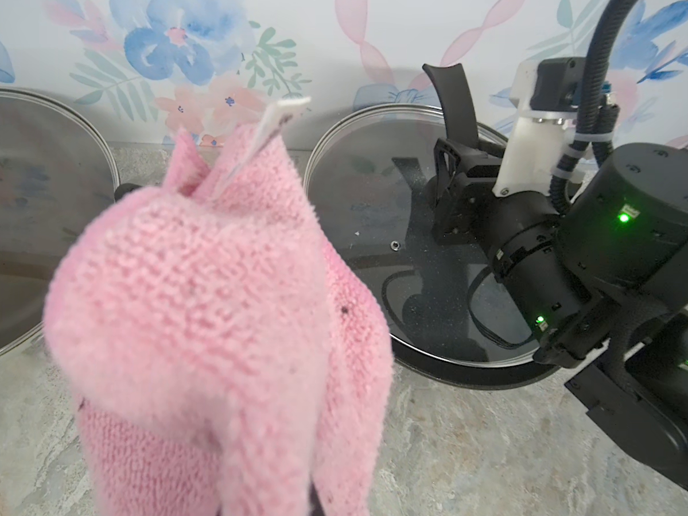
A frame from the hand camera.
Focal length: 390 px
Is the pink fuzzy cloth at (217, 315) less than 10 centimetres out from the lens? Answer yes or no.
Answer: yes
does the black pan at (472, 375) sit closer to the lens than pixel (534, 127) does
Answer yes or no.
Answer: no
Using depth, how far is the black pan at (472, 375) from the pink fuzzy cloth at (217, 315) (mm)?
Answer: 353 millimetres
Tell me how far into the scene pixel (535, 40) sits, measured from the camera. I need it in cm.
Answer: 51.8 centimetres
